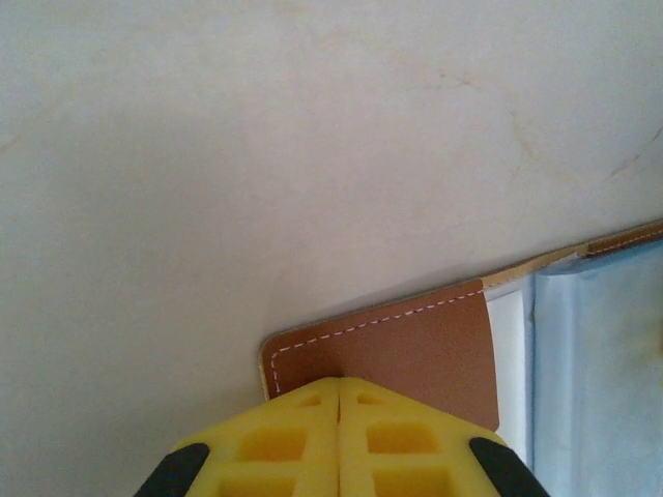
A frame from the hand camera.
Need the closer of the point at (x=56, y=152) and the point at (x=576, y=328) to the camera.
In this photo, of the point at (x=56, y=152) and the point at (x=576, y=328), the one closer to the camera is the point at (x=56, y=152).

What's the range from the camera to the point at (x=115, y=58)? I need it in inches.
Seen from the camera, the point at (x=115, y=58) lies at a depth of 2.7 inches.

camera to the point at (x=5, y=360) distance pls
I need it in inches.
Relative to the camera, the point at (x=5, y=360) sits at a depth of 2.8 inches.

